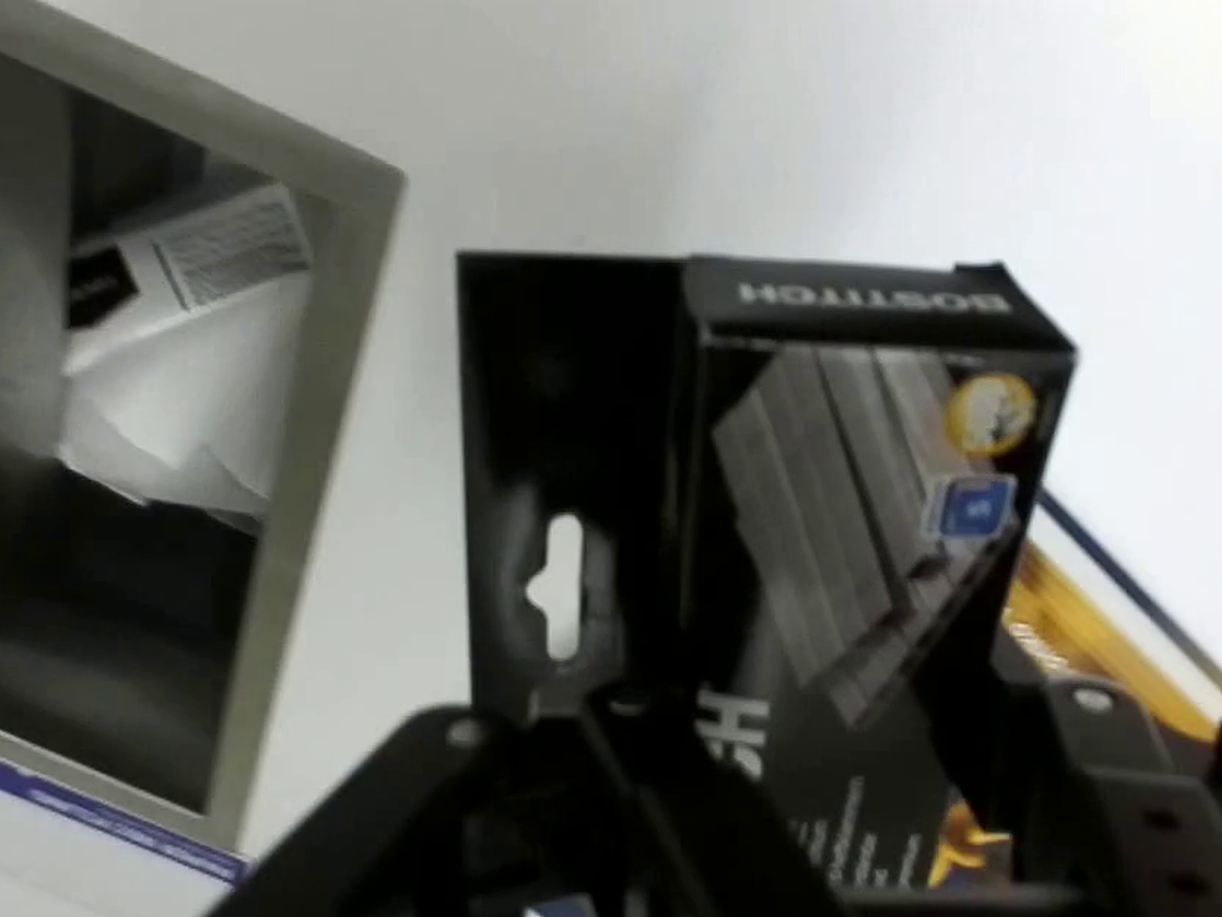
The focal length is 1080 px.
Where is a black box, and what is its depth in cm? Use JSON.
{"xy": [713, 398], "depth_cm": 11.8}
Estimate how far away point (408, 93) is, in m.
0.276
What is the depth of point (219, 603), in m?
0.436
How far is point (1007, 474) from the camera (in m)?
0.123
